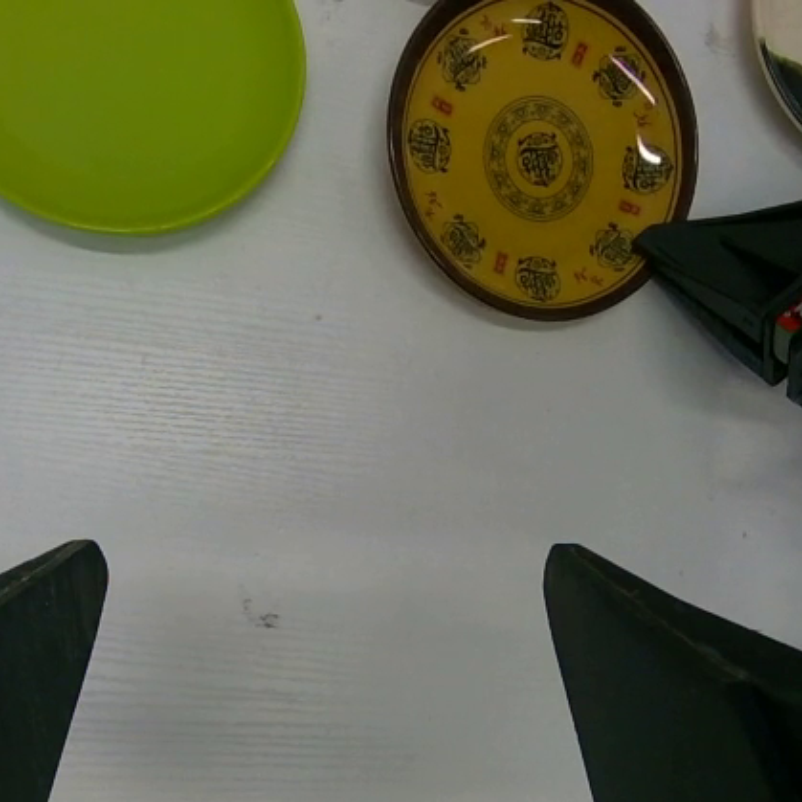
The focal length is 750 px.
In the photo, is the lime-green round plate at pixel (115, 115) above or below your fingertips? In the photo, the lime-green round plate at pixel (115, 115) is above the fingertips.
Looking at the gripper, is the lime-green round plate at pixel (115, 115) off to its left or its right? That's left.
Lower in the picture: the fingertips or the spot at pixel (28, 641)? The spot at pixel (28, 641) is lower in the picture.
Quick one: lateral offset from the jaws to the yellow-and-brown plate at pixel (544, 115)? 9.3 cm to the right.
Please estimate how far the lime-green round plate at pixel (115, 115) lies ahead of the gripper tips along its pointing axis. It's 22.3 cm.
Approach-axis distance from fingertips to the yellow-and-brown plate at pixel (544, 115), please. Approximately 26.3 cm.
